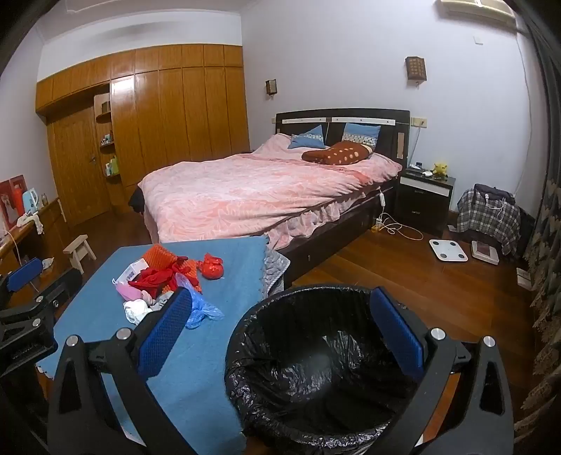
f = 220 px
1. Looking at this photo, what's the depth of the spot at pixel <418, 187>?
146.4cm
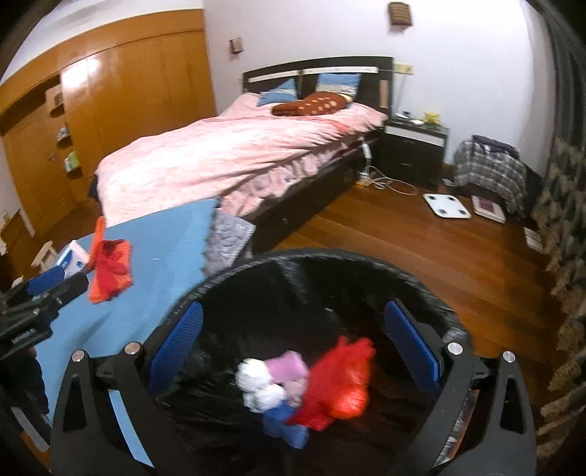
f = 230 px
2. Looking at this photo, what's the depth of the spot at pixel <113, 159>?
115.3cm
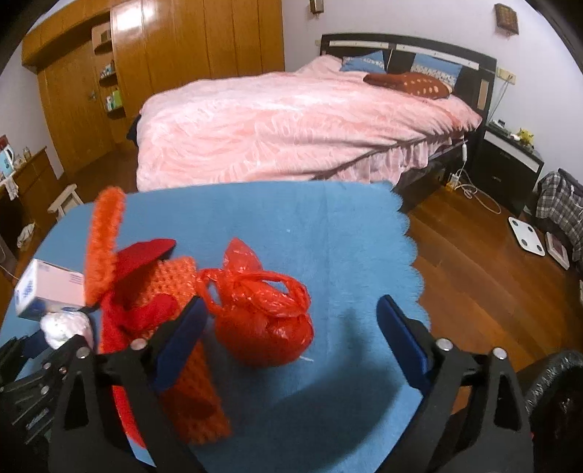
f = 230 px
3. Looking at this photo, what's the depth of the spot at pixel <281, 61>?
253.0cm
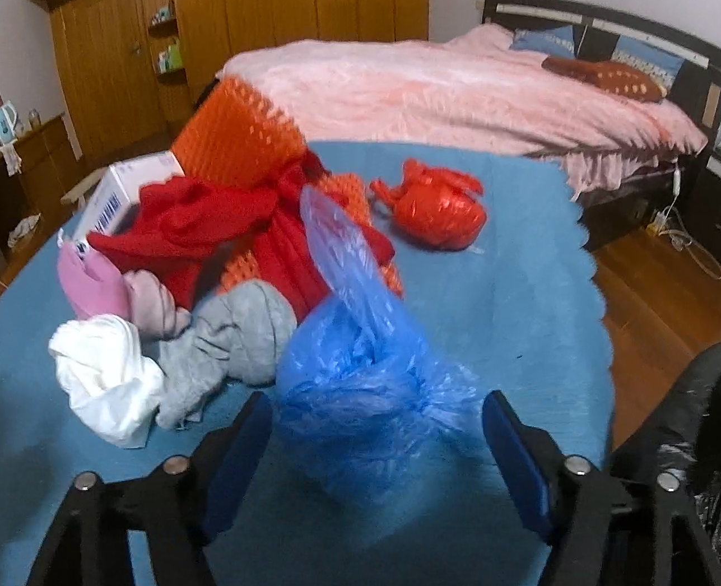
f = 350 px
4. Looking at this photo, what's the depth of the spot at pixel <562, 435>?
12.1cm
